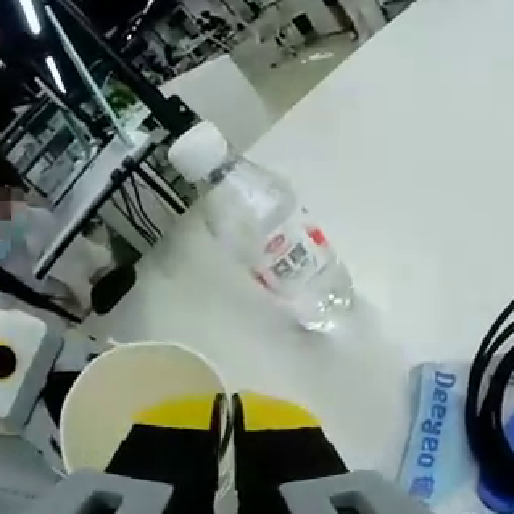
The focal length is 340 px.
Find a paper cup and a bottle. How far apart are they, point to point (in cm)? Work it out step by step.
Paper cup: at (134, 376), depth ≈ 13.6 cm
Bottle: at (257, 218), depth ≈ 19.0 cm
Difference in the image plane ≈ 9.1 cm
Depth difference = 19.0 − 13.6 = 5.4 cm
Straight-line distance = √(difference in the image plane² + depth difference²) = √(9.1² + 5.4²) = 10.6 cm
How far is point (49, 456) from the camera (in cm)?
17.0
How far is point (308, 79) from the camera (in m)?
2.802
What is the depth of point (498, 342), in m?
0.139
